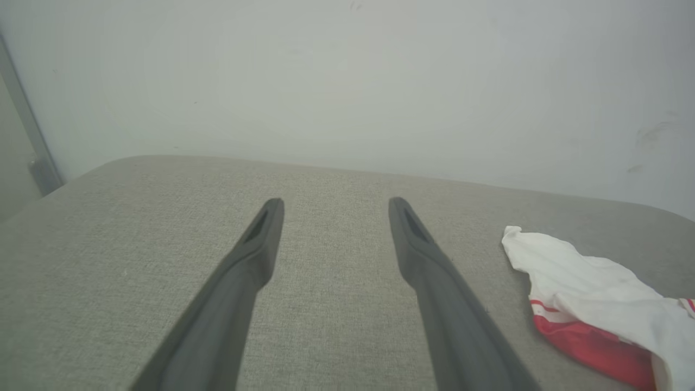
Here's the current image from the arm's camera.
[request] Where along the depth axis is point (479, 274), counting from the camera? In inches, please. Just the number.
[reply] 10.3
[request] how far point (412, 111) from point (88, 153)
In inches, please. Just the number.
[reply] 30.0
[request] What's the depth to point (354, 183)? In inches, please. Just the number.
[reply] 15.8
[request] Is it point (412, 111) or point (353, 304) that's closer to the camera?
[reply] point (353, 304)
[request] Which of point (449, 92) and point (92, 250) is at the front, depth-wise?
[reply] point (92, 250)
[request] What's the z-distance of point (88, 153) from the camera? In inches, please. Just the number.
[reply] 24.2
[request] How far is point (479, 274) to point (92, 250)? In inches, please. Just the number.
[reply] 14.6
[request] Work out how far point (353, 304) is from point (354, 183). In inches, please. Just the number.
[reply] 8.3
